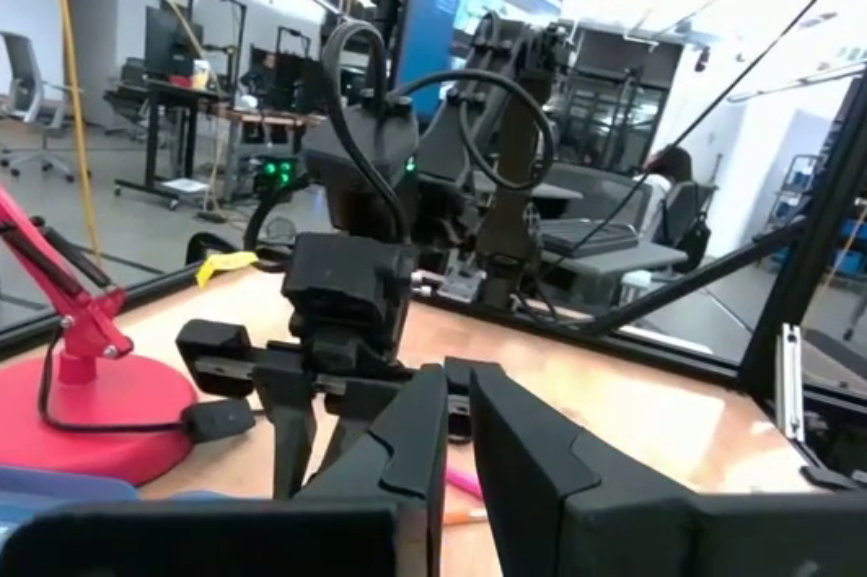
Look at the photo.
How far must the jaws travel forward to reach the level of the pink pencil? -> 23.3 cm
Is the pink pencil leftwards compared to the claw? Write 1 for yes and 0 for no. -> 0
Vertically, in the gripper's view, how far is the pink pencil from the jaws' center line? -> Down 22.0 cm
